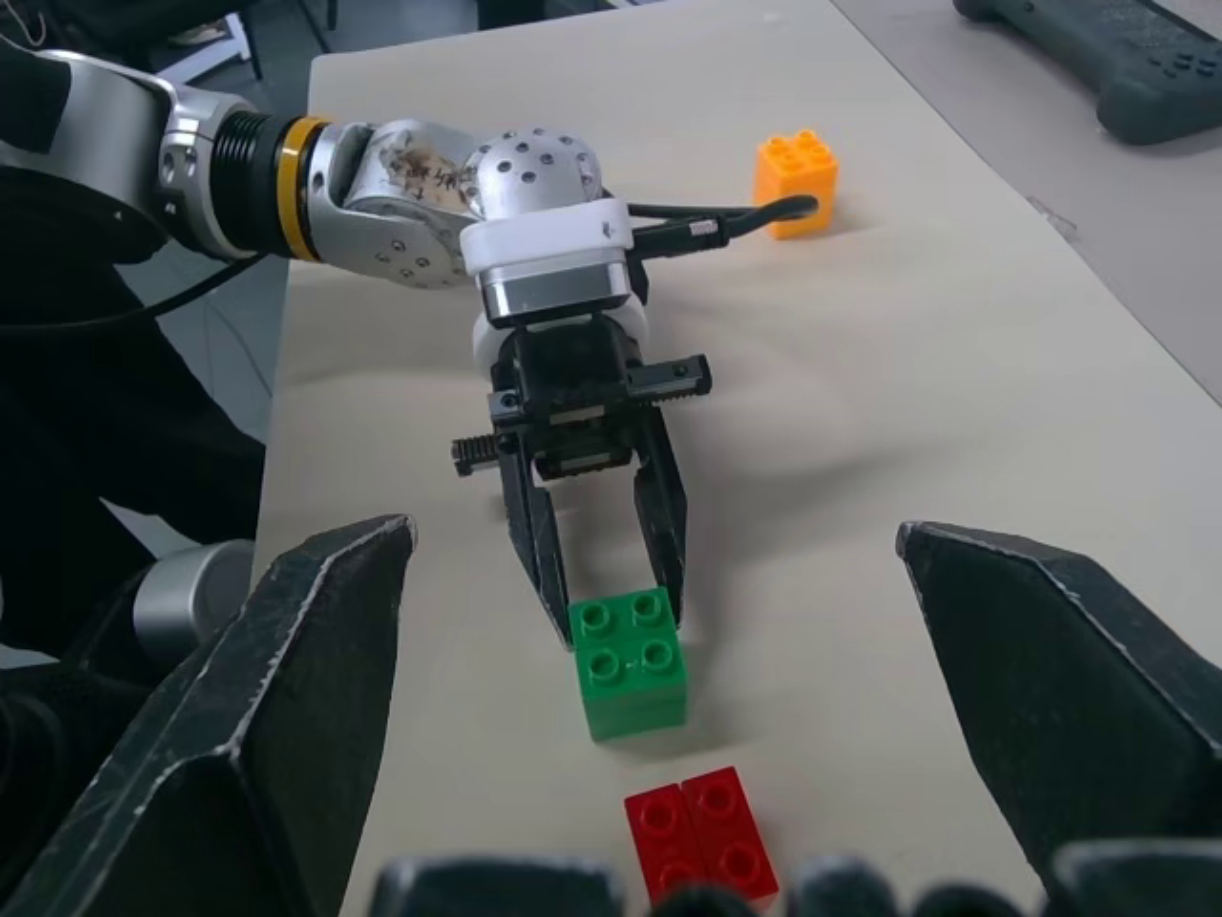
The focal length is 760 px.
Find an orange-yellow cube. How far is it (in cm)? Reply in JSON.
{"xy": [795, 163], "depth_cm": 35.3}
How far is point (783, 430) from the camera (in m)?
0.31
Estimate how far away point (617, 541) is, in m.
0.29
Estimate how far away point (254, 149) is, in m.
0.29
